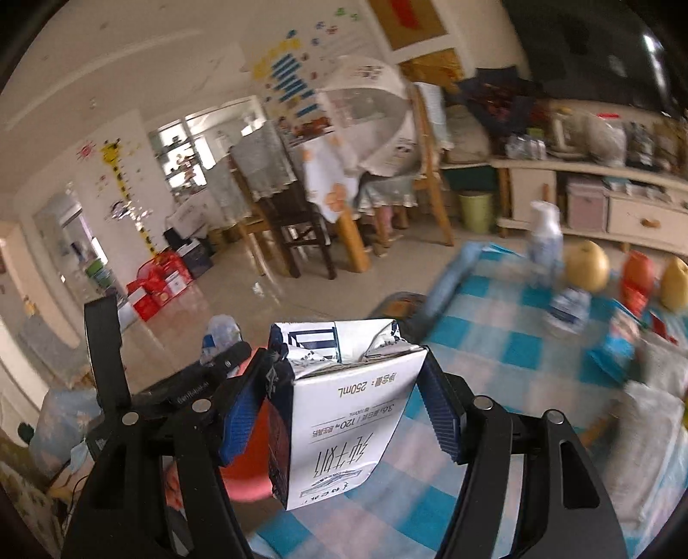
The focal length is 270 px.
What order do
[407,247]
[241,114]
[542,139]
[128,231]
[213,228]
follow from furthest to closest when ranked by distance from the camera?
[241,114], [213,228], [128,231], [407,247], [542,139]

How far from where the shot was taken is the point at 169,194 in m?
2.557

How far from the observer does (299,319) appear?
136.1cm

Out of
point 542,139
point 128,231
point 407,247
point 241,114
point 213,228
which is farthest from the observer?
point 241,114

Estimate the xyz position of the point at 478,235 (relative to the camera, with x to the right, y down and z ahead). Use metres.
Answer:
(0.767, -0.282, 1.383)

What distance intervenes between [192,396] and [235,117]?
5.088 m

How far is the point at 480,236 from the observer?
1.375m

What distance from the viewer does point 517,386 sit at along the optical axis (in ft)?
0.806

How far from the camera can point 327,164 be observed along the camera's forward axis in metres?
1.189

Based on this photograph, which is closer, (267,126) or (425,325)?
(425,325)

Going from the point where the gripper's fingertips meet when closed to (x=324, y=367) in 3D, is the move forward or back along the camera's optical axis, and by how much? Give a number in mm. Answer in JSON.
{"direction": "back", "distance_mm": 40}

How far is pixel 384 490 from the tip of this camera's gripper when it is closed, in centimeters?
19.2

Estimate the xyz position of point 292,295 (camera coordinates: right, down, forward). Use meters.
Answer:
(-0.323, 0.067, 1.589)

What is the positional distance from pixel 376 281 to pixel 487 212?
2.475 feet

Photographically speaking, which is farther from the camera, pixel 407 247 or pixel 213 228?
pixel 213 228

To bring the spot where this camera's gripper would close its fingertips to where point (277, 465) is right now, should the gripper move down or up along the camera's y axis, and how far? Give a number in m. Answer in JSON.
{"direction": "down", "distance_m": 0.045}

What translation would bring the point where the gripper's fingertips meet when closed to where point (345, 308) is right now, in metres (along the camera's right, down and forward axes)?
(-0.003, 0.080, 1.162)

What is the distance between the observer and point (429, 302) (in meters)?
0.422

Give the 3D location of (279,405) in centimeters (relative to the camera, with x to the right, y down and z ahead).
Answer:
(-2.3, 4.3, 8.5)

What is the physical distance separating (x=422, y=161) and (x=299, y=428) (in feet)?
4.467

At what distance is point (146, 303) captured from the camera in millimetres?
2242

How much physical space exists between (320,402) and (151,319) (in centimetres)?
298.6

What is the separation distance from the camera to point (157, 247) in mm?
2534

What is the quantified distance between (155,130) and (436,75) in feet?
11.953

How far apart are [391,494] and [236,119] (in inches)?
205.25

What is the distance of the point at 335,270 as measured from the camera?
1559mm

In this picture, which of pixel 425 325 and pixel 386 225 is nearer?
pixel 425 325
